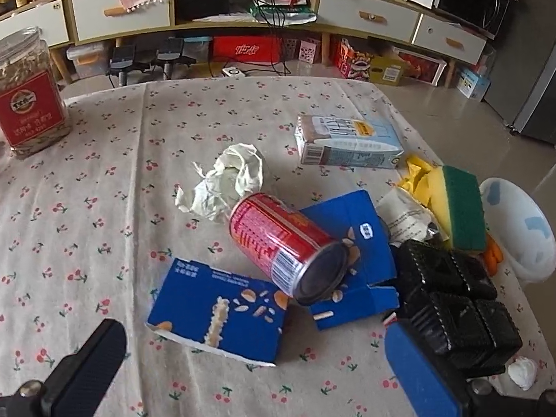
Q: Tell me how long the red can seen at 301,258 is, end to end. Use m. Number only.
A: 0.095
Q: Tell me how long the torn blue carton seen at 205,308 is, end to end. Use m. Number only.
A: 0.090
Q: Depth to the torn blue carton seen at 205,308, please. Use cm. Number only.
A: 20.6
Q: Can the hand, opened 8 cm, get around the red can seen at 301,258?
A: Yes
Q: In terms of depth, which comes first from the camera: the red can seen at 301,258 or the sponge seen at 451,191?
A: red can
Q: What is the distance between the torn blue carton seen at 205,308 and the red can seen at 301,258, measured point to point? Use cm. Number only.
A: 7.6
